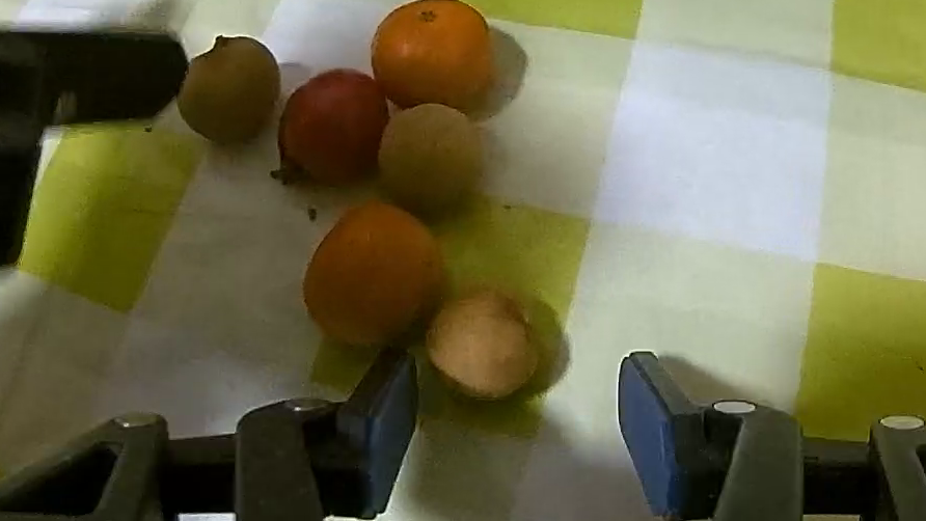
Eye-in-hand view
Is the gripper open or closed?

Open

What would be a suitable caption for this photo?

A robot gripper reaches towards a cluster of round fruits on a checked tablecloth.

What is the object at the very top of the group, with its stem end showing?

An orange citrus fruit

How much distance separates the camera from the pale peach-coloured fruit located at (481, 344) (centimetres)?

16.3

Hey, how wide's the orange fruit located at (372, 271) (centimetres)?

3.1

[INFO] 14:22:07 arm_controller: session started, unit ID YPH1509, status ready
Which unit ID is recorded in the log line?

The unit ID recorded is YPH1509.

